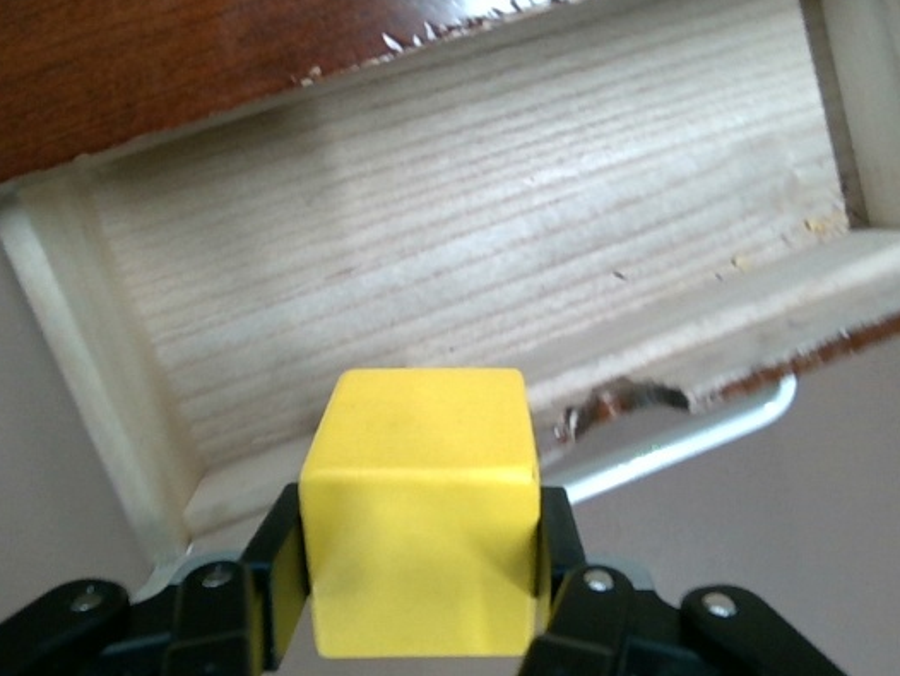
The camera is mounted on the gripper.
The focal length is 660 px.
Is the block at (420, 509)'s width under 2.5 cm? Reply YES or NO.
NO
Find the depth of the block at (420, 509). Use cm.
about 13.5 cm
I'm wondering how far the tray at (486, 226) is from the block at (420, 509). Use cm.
about 14.9 cm
